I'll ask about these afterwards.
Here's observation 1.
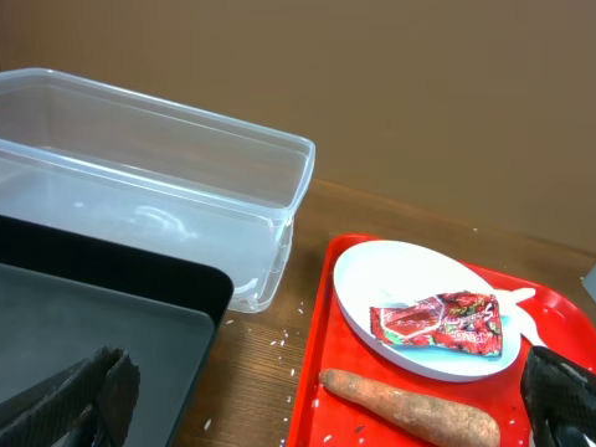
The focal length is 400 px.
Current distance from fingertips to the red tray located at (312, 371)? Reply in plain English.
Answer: 8.4 inches in a straight line.
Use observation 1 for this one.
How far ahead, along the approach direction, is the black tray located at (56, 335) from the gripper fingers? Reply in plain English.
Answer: Estimated 5.6 inches.
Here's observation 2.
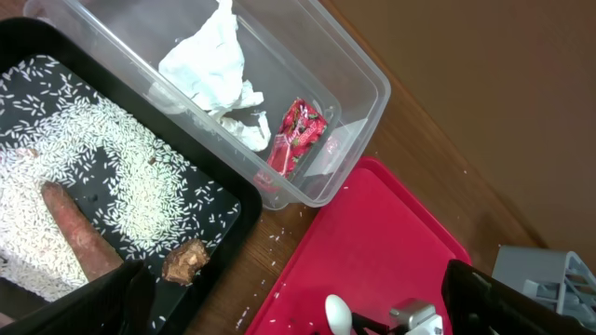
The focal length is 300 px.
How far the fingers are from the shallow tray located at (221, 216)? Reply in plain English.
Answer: roughly 9.8 inches
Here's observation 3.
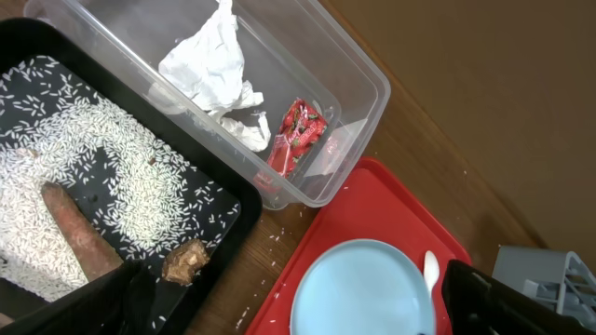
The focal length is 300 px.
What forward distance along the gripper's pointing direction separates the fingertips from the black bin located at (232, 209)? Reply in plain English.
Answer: 8.3 inches more.
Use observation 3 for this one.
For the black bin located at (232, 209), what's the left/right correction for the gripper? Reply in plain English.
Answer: Looks like 2.9 inches left.
